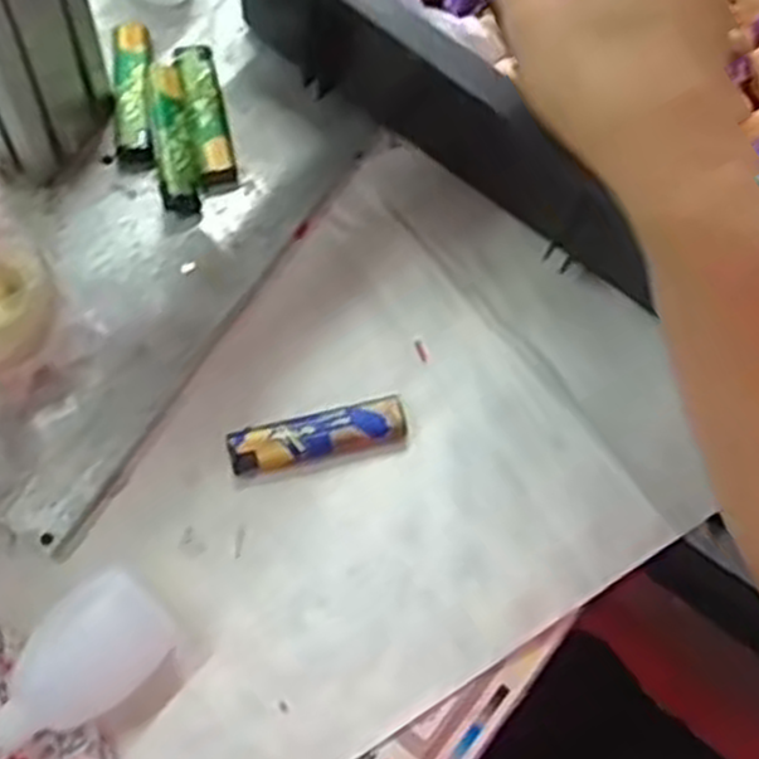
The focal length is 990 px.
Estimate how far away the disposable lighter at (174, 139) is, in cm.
49.6
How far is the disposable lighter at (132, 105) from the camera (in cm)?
50.8
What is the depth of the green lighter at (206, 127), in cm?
50.5
